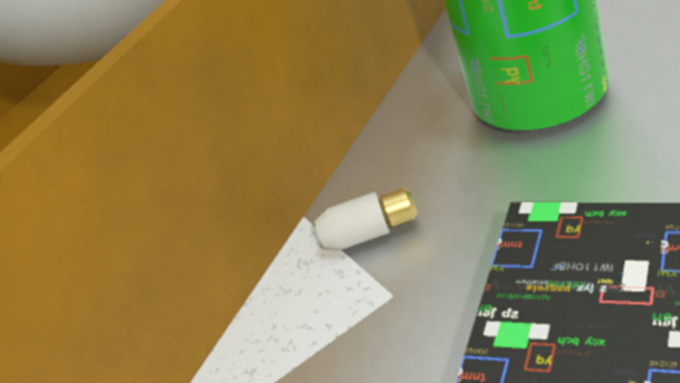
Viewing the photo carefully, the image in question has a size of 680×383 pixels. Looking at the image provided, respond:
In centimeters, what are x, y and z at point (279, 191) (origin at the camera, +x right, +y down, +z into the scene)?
(-2.6, 0.0, 39.8)

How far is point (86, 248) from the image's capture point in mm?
308

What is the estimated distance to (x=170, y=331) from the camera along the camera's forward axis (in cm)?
34.6

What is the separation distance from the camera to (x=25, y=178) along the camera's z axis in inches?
11.23

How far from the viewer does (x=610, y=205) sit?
1.059 feet

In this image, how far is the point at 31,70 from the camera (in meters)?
0.594

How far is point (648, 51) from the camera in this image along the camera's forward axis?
16.99 inches

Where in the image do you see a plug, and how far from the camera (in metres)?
(364, 218), 0.377 metres

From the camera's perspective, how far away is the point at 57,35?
15.24 inches

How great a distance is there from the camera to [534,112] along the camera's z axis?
0.398 meters

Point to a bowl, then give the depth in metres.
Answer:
(46, 13), 0.377 metres

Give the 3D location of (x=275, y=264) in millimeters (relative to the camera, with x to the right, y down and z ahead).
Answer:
(-27, 31, 396)
